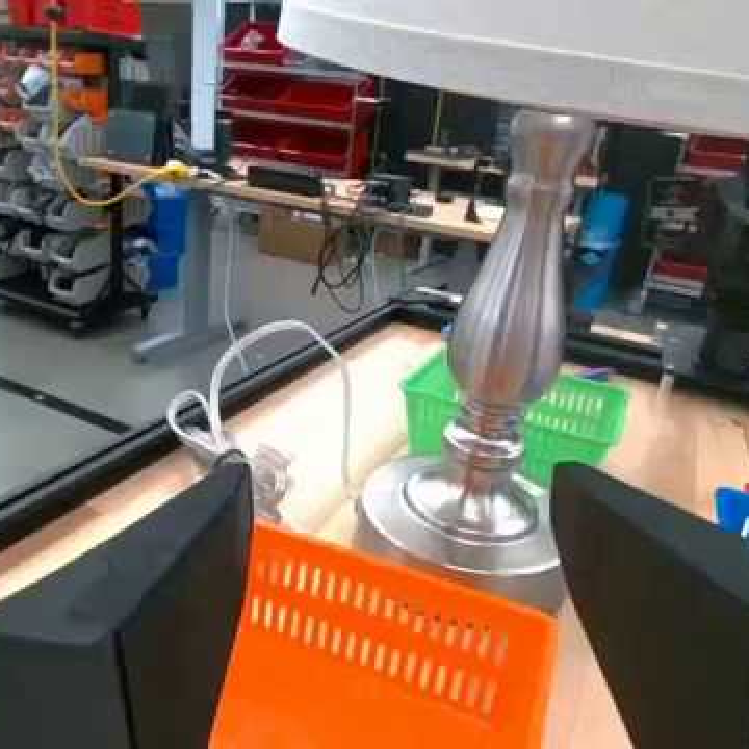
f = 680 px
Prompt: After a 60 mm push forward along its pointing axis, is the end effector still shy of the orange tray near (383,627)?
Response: Yes.

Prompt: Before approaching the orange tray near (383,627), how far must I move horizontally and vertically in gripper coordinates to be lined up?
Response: 6 mm to the right and 147 mm down.

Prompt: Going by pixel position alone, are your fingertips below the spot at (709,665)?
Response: No.

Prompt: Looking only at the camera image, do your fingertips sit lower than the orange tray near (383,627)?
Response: No.

